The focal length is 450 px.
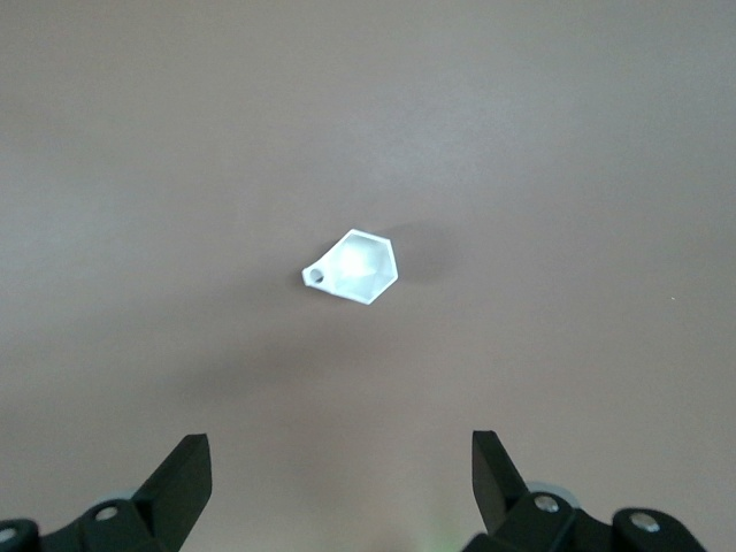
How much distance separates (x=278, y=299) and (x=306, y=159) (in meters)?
0.192

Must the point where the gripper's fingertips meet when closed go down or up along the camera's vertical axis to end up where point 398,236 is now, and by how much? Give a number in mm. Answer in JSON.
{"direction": "up", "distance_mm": 115}

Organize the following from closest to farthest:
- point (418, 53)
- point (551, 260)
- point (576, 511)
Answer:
point (576, 511) → point (418, 53) → point (551, 260)

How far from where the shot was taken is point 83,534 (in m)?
0.099

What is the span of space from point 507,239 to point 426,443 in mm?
313

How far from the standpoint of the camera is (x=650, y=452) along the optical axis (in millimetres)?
644

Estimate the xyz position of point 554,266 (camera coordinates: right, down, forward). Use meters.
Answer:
(0.249, -0.016, 0.601)

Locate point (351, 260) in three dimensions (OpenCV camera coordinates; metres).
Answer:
(-0.026, -0.023, 0.597)

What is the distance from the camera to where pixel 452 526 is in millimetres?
668

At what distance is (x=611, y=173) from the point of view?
0.578 m

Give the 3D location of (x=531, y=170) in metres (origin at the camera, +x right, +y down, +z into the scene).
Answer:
(0.210, -0.140, 0.579)

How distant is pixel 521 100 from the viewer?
564 mm

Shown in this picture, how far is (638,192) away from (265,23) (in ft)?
1.734

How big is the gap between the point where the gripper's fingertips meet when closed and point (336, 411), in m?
0.494

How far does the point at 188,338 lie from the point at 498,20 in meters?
0.585

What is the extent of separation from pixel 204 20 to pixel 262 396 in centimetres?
50.2

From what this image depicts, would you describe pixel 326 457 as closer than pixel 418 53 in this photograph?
No

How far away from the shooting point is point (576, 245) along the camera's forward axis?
1.953 ft

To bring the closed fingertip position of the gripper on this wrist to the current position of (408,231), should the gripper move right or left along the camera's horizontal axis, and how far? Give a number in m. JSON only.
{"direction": "right", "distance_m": 0.061}

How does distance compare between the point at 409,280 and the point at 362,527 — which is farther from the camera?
the point at 362,527

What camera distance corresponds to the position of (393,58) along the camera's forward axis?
1.830 ft

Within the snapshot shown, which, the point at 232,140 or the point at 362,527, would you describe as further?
the point at 362,527

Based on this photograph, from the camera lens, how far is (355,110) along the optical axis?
570 mm

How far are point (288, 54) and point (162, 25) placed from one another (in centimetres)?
16.1

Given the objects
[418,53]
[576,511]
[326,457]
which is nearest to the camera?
[576,511]

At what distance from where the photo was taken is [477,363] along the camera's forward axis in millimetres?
625

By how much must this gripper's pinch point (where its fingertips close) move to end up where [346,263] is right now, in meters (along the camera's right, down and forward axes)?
(-0.021, -0.078, 0.433)
